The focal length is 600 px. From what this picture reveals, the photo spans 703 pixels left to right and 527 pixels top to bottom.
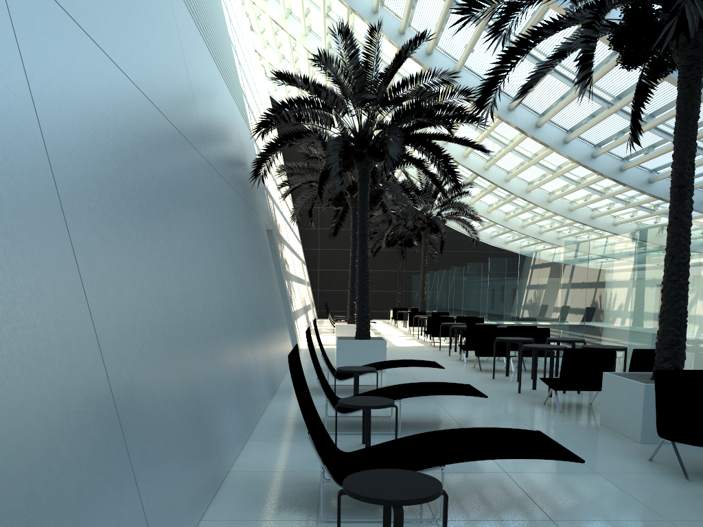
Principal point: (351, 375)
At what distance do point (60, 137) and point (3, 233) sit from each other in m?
1.02

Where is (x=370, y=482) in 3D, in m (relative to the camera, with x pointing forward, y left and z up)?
(3.35, -0.11, -0.60)

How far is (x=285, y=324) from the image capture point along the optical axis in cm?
1368

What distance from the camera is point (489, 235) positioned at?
3605cm

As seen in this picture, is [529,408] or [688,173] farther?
[529,408]

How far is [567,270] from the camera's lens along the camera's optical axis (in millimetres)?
11826

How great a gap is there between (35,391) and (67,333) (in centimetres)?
46

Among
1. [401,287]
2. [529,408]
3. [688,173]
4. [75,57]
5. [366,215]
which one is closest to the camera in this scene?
[75,57]

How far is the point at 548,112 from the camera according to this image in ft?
54.8

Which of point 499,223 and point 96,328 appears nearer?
point 96,328

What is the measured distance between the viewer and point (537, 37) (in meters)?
7.07

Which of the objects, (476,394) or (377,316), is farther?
(377,316)

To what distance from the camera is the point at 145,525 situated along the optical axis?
3.12 m

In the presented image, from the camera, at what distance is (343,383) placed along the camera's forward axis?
10498 millimetres

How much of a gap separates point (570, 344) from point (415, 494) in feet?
32.3

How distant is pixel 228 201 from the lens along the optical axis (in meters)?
8.80

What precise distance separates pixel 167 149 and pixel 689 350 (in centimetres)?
731

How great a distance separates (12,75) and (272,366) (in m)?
7.14

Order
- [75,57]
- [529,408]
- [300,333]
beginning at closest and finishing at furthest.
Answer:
1. [75,57]
2. [529,408]
3. [300,333]

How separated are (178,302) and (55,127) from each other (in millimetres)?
1811

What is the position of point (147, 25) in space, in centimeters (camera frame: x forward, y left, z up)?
(576, 197, 336)

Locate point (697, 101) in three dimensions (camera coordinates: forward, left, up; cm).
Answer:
(648, -374, 296)

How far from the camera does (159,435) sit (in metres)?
3.64
